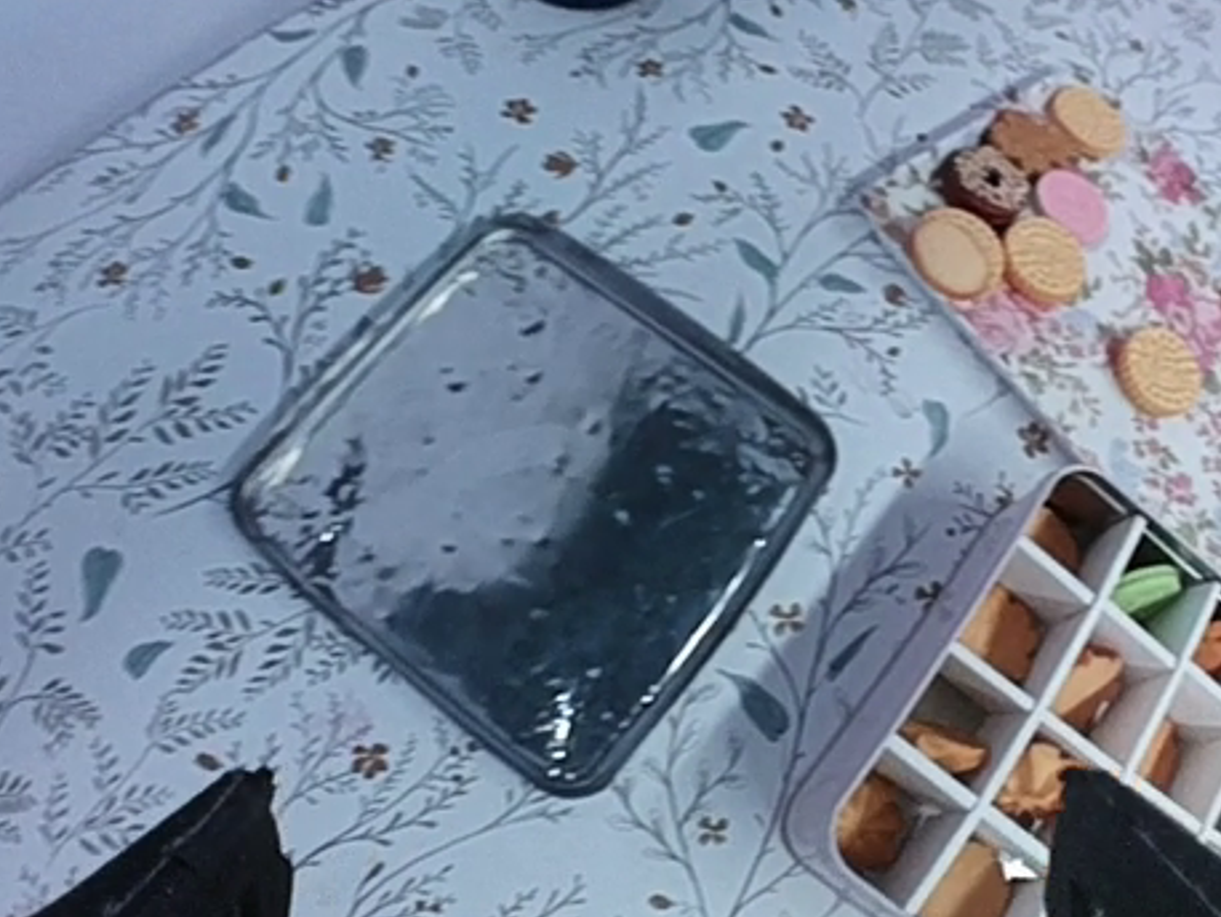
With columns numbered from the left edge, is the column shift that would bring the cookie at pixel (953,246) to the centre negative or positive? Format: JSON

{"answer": "negative"}

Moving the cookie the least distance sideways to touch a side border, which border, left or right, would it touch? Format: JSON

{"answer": "right"}

